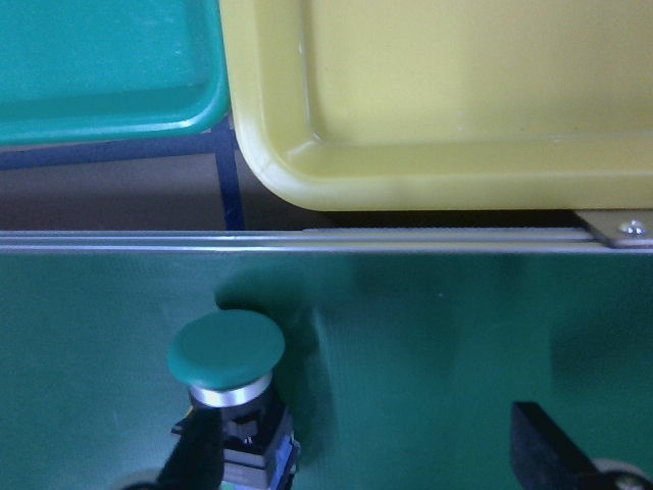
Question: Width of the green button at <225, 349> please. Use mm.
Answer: 39 millimetres

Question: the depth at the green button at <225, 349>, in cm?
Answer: 16.3 centimetres

